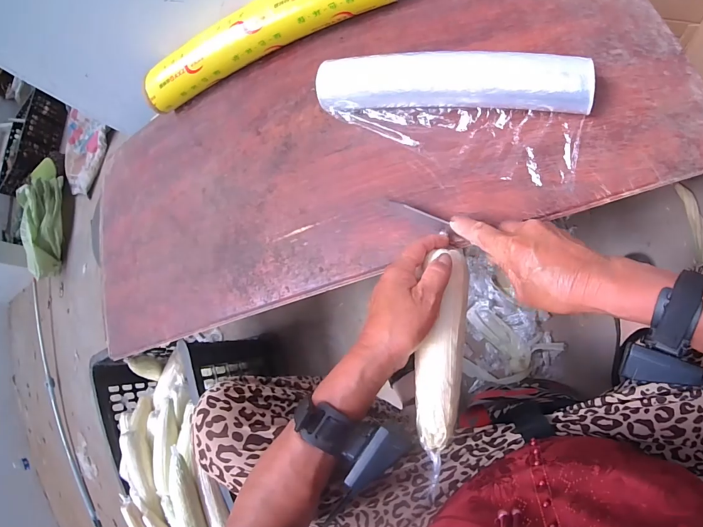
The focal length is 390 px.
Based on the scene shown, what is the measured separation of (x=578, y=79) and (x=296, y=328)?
676mm

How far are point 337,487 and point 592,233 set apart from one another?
56.0cm

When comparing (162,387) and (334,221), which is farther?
(162,387)

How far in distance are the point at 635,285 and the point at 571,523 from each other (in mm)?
183

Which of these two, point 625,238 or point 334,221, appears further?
point 625,238

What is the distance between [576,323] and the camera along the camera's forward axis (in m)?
0.572

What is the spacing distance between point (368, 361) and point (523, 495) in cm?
16.0

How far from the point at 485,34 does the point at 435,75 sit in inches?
4.91

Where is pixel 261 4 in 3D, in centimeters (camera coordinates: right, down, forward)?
(-14.9, -34.2, 43.3)

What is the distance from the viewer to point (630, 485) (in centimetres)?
17.4

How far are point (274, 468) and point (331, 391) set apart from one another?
0.273 feet

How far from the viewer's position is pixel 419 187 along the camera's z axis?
401 millimetres

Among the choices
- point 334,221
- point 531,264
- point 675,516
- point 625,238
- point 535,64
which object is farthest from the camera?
point 625,238

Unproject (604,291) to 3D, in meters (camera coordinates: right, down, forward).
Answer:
(0.183, 0.021, 0.239)

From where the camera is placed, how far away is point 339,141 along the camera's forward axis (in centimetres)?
44.9

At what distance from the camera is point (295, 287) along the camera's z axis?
445 millimetres

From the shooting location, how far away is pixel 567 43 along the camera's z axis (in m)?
0.350

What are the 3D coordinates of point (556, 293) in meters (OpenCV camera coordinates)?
(0.156, 0.024, 0.265)

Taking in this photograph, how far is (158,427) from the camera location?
551 millimetres

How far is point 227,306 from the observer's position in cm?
47.7

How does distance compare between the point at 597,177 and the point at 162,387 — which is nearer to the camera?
the point at 597,177

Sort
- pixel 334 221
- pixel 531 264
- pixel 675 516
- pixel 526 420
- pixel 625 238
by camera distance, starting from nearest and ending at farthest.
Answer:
pixel 675 516 < pixel 531 264 < pixel 526 420 < pixel 334 221 < pixel 625 238

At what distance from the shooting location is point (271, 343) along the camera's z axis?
2.615 feet
